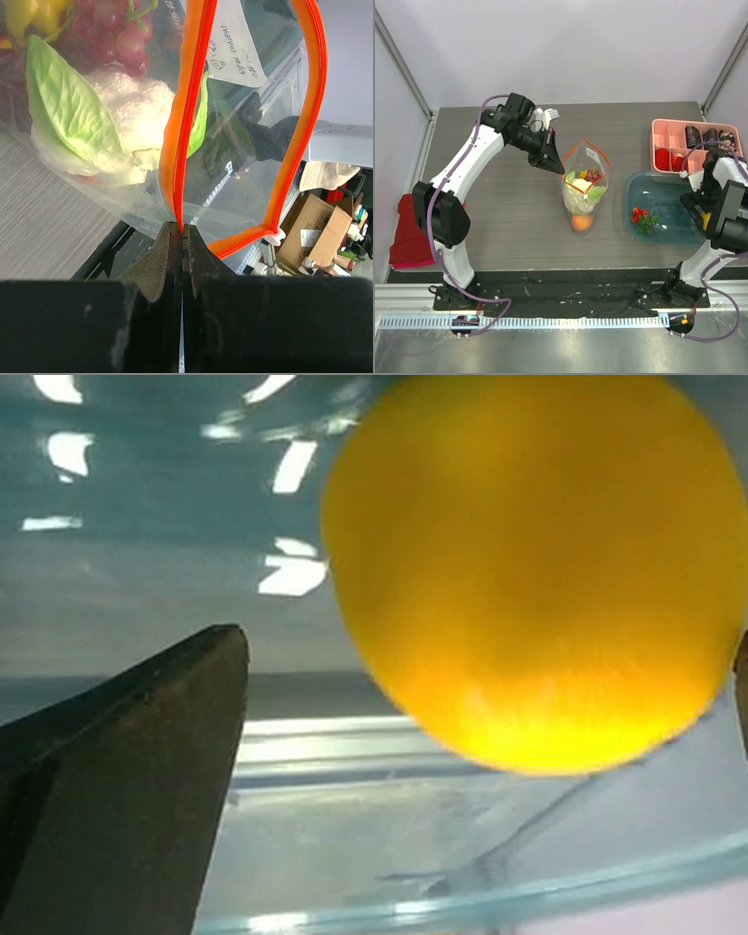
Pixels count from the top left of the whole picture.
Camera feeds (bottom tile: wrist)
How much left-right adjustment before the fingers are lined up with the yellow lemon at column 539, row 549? right: 0.3 inches
